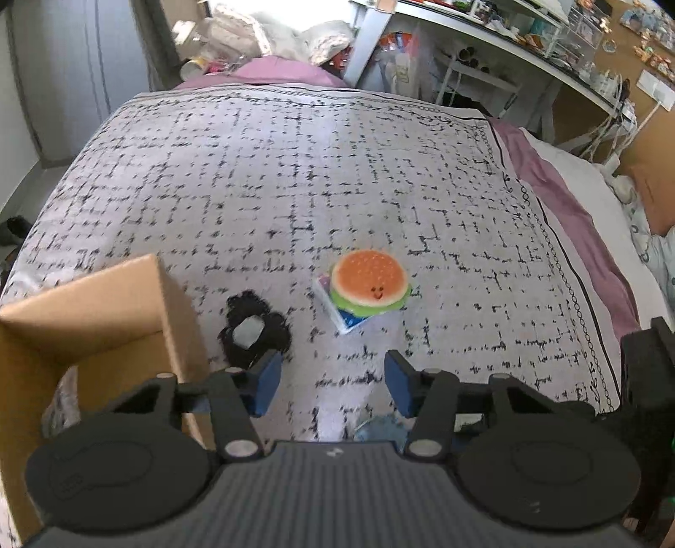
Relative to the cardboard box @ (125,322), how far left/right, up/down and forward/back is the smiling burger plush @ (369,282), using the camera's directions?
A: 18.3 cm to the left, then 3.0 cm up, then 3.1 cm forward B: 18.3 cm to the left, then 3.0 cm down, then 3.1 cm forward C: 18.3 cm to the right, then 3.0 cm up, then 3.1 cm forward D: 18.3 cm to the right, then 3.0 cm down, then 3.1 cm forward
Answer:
C
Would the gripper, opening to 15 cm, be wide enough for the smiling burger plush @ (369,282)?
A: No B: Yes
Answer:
B
